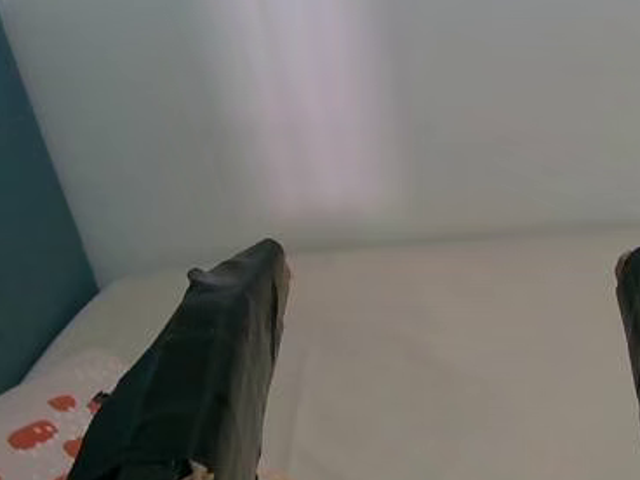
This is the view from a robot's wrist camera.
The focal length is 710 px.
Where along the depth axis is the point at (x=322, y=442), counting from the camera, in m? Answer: 0.726 meters.
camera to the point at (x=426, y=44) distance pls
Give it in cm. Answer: 90.9 centimeters.
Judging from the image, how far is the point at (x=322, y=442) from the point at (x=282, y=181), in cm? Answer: 42.1 centimeters.
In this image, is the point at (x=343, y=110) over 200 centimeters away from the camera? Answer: No.
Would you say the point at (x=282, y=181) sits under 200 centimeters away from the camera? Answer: Yes.
